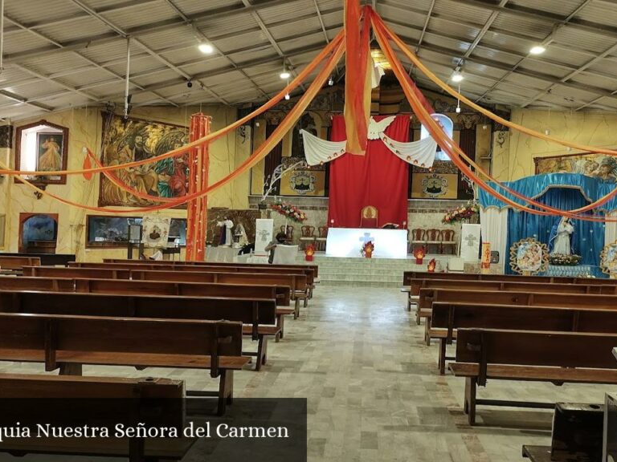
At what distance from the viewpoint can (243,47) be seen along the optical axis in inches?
546

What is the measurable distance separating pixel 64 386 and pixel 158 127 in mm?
16811

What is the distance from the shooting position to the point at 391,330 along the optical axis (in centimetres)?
669

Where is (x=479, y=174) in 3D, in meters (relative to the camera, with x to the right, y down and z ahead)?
(5.43, -1.80, 17.61)

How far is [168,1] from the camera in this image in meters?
10.6

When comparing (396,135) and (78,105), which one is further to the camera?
(396,135)

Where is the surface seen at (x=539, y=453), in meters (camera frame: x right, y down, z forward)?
(0.78, 0.75, 1.86)

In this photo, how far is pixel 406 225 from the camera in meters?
19.0

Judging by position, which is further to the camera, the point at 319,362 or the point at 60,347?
the point at 319,362

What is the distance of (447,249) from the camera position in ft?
61.6

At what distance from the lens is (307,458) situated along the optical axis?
108 inches

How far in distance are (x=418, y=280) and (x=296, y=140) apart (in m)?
13.3

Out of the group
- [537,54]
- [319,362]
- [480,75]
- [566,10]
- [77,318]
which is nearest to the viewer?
[77,318]

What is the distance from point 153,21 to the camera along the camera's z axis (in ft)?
37.4

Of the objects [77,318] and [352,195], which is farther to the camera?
[352,195]

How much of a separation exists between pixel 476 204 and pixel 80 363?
1573 centimetres

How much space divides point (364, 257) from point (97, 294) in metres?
11.2

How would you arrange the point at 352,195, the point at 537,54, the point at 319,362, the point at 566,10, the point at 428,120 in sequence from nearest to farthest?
the point at 319,362 → the point at 428,120 → the point at 566,10 → the point at 537,54 → the point at 352,195

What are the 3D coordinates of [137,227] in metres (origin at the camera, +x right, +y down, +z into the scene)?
(-4.40, -0.09, 14.70)

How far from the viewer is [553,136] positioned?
54.7ft

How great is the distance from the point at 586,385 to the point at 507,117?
1512 centimetres

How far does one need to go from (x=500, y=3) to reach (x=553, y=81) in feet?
14.5

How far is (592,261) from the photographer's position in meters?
13.1
